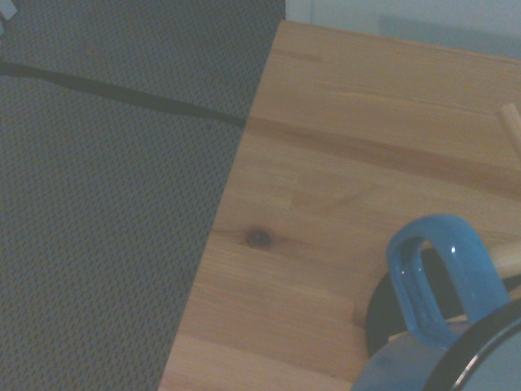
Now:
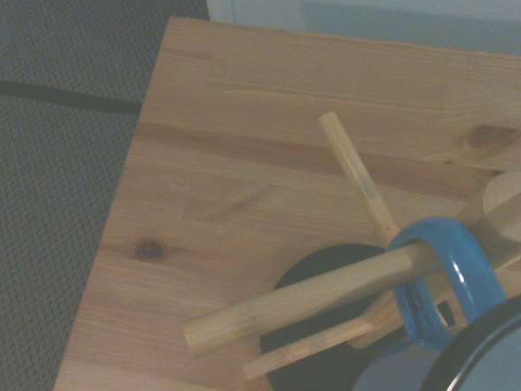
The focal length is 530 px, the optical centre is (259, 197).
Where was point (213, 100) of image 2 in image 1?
[321, 101]
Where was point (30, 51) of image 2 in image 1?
[98, 49]
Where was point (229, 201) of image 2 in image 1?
[335, 197]
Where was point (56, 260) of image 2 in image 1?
[113, 251]
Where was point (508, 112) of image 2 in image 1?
out of view
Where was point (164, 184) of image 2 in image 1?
[273, 177]
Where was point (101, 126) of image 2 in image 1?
[162, 126]
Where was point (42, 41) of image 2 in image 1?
[110, 41]
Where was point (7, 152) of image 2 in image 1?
[71, 144]
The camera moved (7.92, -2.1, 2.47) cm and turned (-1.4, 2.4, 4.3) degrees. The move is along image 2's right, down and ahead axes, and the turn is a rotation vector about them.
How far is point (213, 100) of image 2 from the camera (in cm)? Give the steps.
In image 1: (321, 101)
Lens distortion: small
With the camera's turn undone = (321, 101) rotated by (1.4, -2.4, -4.3) degrees = (291, 84)
Shift in x = 291 - 213 = 78 px
Pixels from centre = 291 - 259 = 32 px
Depth = (focal length · move right - pixels from centre · move ahead) / shift = (530 · 7.92 - 32 · 2.47) / 78 = (4197.6 - 79.04) / 78 = 4118.56 / 78 = 52.8 cm
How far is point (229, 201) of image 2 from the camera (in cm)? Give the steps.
In image 1: (335, 197)
Lens distortion: small
With the camera's turn undone = (335, 197) rotated by (1.4, -2.4, -4.3) degrees = (312, 179)
Shift in x = 312 - 229 = 83 px
Pixels from centre = 312 - 259 = 53 px
Depth = (focal length · move right - pixels from centre · move ahead) / shift = (530 · 7.92 - 53 · 2.47) / 83 = (4197.6 - 130.91) / 83 = 4066.69 / 83 = 49.0 cm
